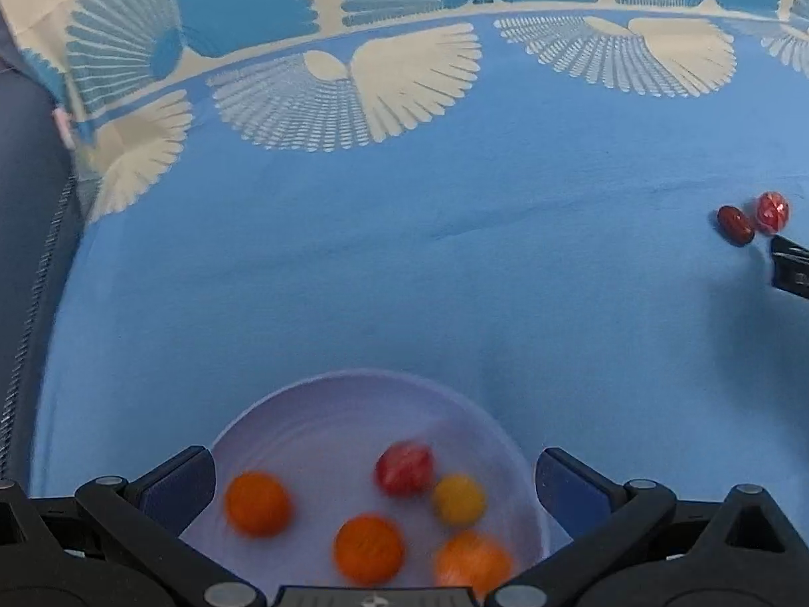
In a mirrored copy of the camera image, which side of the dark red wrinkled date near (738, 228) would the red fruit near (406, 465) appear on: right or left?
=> right
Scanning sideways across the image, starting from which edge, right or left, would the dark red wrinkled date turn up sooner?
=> right
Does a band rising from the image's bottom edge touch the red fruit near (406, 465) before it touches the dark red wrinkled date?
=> yes
